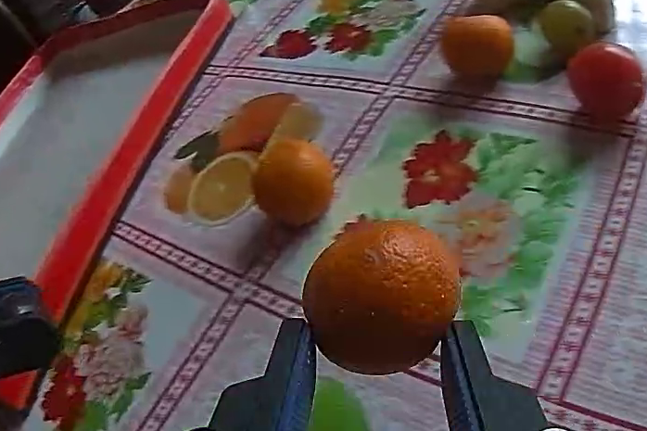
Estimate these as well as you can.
In which direction, right or left, would the red-rimmed white tray at pixel x=36, y=183 travel across the frame if it were brought toward the middle? -> Right.
Would the centre of the photo get closer to the red-rimmed white tray at pixel x=36, y=183 if the red-rimmed white tray at pixel x=36, y=183 were nudged slightly leftward? -> No.
